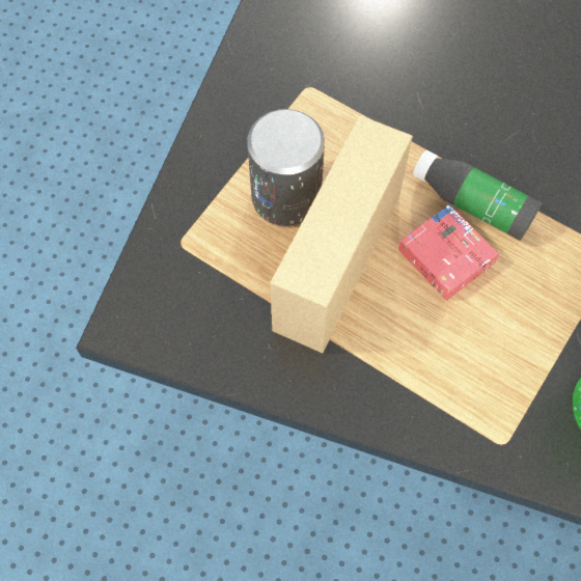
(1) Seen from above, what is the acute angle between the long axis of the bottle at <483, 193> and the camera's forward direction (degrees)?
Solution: 57
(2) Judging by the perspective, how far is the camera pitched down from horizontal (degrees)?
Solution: 66
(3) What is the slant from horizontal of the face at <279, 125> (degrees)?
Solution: 0
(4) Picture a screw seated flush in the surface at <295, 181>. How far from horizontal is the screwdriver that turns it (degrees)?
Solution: 0
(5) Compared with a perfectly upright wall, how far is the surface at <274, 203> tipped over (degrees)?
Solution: 0
